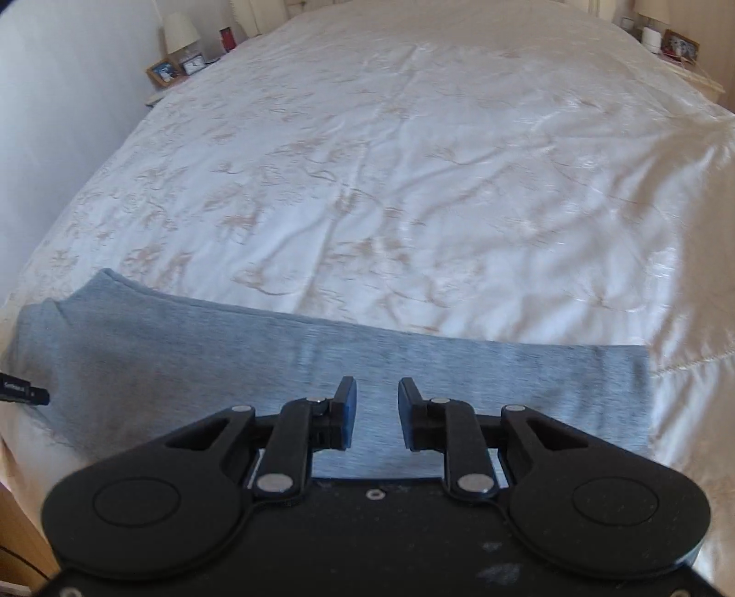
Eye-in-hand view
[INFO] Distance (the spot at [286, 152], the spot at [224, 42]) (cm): 164
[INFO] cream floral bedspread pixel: [414, 160]
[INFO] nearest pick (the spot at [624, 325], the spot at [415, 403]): spot at [415, 403]
